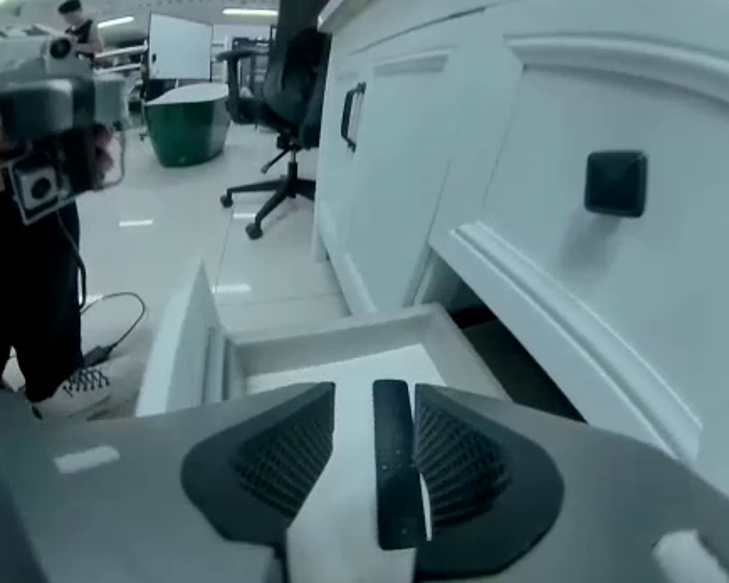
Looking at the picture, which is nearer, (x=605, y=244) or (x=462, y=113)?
(x=605, y=244)

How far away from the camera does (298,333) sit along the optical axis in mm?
235

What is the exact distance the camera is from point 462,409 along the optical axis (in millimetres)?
83

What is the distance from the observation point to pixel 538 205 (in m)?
0.129

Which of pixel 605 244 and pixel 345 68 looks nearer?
pixel 605 244

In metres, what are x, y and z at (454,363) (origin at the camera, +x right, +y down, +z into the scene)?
(0.096, 0.079, 0.261)

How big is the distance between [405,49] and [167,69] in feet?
15.702

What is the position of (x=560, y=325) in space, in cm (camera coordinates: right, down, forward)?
(11.3, 2.2, 12.5)

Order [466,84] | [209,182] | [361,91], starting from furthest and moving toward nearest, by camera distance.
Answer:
1. [209,182]
2. [361,91]
3. [466,84]

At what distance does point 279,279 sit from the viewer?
2.734 ft

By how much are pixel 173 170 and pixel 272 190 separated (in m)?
1.141

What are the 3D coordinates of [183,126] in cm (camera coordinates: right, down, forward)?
(-140.9, -122.7, 146.2)

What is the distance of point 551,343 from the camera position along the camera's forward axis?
130mm

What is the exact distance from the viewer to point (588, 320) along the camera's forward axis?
0.109 m

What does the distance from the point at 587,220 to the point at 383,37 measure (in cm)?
37.8

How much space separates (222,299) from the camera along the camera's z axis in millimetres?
740

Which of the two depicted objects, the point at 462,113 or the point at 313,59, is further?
the point at 313,59

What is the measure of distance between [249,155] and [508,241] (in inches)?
94.06

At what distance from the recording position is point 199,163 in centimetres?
171.9

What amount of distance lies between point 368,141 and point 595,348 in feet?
1.278

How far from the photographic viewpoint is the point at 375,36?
0.281m

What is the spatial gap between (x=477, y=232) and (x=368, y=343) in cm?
16.1

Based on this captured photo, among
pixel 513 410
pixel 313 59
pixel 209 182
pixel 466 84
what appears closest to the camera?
pixel 513 410
